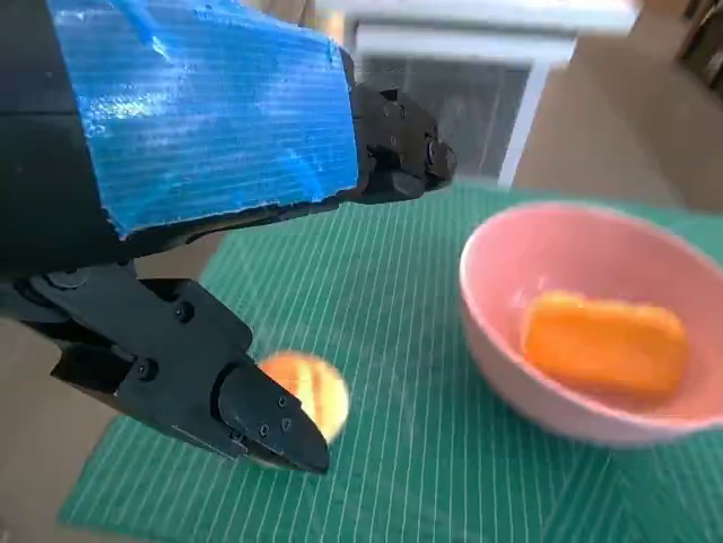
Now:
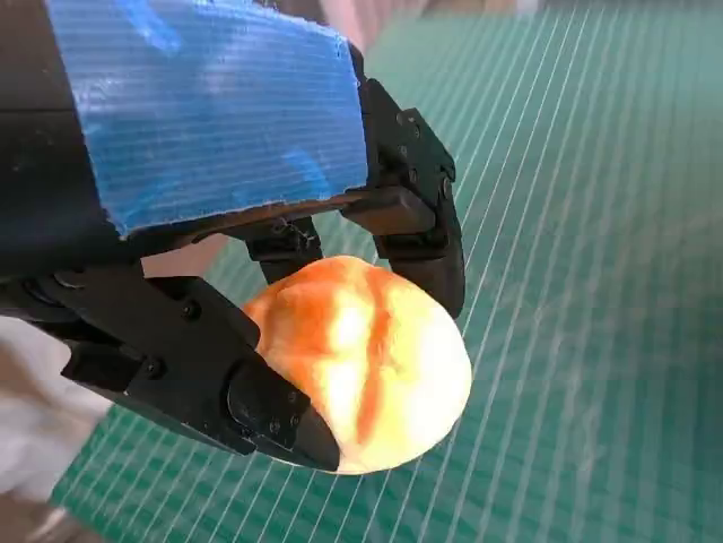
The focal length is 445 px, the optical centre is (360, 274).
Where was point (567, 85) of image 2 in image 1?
[389, 222]
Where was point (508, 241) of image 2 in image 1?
[364, 318]
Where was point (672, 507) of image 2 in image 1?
[449, 444]
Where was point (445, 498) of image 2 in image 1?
[343, 462]
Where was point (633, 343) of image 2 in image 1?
[430, 370]
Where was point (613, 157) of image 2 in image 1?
[416, 269]
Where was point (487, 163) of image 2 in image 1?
[347, 270]
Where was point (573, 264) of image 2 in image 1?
[399, 330]
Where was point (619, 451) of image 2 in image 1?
[426, 424]
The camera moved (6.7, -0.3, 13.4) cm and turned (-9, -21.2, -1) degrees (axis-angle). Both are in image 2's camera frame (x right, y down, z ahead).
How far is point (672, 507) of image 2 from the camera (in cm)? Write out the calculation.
Same point in image 1: (449, 444)
Lens distortion: small
Without the rotation = (449, 444) rotated by (9, 21.2, 1) degrees = (631, 390)
Shift in y = 390 − 507 = -117 px
Pixels from centre = 390 − 274 = 116 px
Depth = (focal length × move down − pixels from centre × move ahead) / shift = (445 × (-0.3) − 116 × 13.4) / (-117) = (-133.5 − 1554.4) / (-117) = -1687.9 / (-117) = 14.4 cm
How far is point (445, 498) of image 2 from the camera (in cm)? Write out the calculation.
Same point in image 1: (343, 462)
Lens distortion: small
Without the rotation = (343, 462) rotated by (9, 21.2, 1) degrees = (507, 392)
Shift in y = 392 − 498 = -106 px
Pixels from centre = 392 − 274 = 118 px
Depth = (focal length × move down − pixels from centre × move ahead) / shift = (445 × (-0.3) − 118 × 13.4) / (-106) = (-133.5 − 1581.2) / (-106) = -1714.7 / (-106) = 16.2 cm
